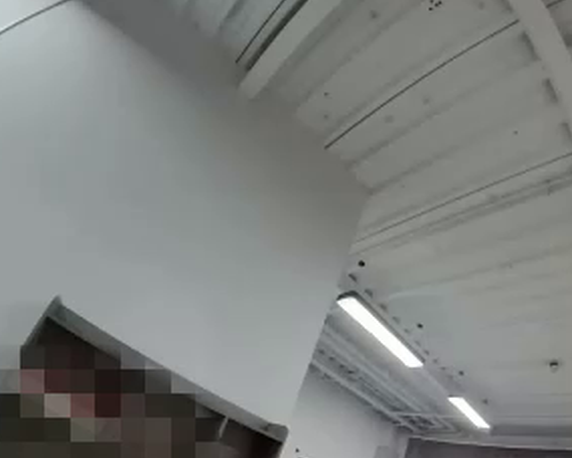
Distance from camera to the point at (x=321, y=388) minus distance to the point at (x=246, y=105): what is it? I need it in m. 2.57 meters.
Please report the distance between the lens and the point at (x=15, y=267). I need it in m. 0.73 meters.
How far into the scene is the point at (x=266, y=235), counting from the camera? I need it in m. 1.36 meters.
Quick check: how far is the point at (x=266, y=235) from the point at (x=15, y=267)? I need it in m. 0.96 meters.
